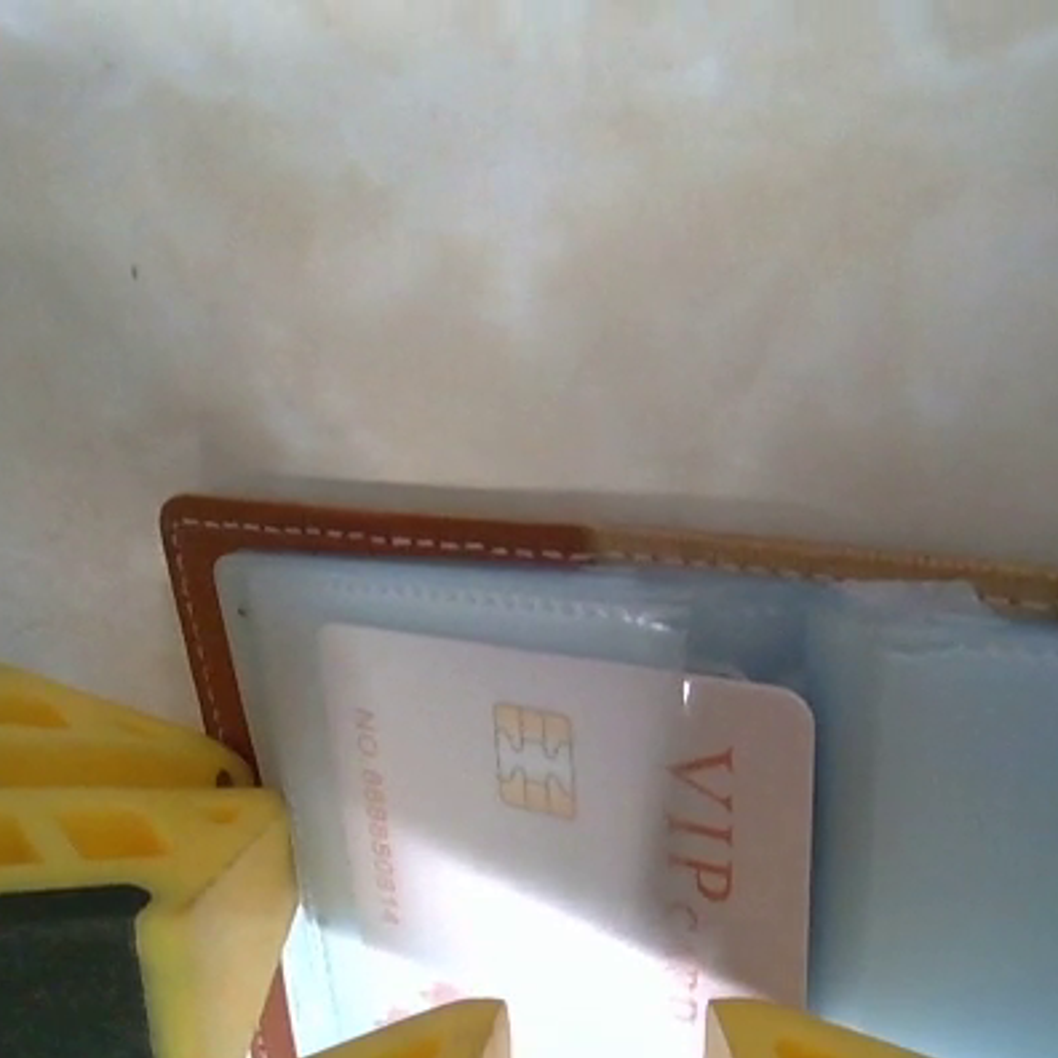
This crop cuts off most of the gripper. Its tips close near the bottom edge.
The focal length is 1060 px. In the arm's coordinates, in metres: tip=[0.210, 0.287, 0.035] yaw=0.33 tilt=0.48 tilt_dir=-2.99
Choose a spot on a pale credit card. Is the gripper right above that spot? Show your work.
Pale credit card: at (581, 829)
Where the gripper would land: (673, 958)
Gap right in the picture ~ -0.011 m
Gap up in the picture ~ 0.012 m
Picture right, in the arm's axes = (cos(yaw), sin(yaw)) = (cos(0.33), sin(0.33)) = (0.946, 0.324)
Picture up, in the arm's axes = (-sin(yaw), cos(yaw)) = (-0.324, 0.946)
Move = gap right * picture right + gap up * picture up = -0.011 * (0.946, 0.324) + 0.012 * (-0.324, 0.946) = (-0.014, 0.008) m
New position = tip + move = (0.210, 0.287) + (-0.014, 0.008) = (0.196, 0.295) m
Distance to move = sqrt((-0.014)**2 + 0.008**2) = 0.016 m
Lined up (within 0.02 m)? 0.016 < 0.02, so yes
